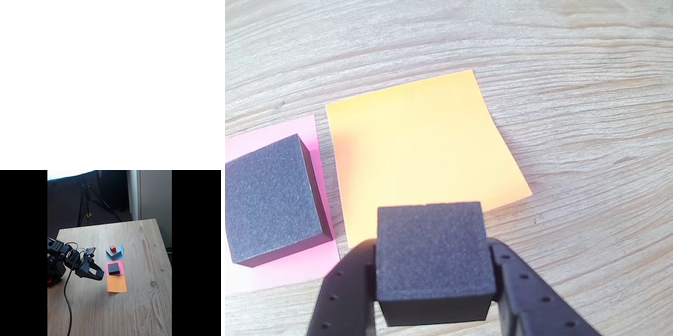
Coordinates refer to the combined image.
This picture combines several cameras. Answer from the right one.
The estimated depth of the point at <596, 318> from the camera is 0.22 meters.
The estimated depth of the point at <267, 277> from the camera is 0.22 meters.
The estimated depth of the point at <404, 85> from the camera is 0.29 meters.
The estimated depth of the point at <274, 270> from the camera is 0.22 meters.
